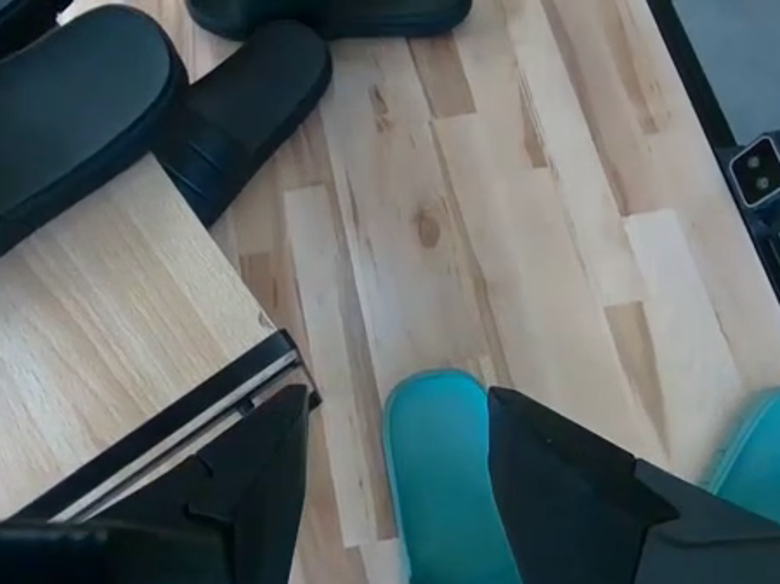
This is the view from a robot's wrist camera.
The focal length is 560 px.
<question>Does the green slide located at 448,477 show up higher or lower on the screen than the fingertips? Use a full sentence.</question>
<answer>The green slide located at 448,477 is lower in the image.</answer>
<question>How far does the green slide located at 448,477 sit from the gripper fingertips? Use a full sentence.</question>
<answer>The green slide located at 448,477 lies roughly 293 mm from the fingertips.</answer>
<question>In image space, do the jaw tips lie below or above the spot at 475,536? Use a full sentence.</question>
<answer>The jaw tips appear above the spot at 475,536 in the camera image.</answer>
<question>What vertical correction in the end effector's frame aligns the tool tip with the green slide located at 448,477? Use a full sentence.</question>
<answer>For the arm to point straight at the green slide located at 448,477, its up/down shift in the gripper frame is 178 mm down.</answer>
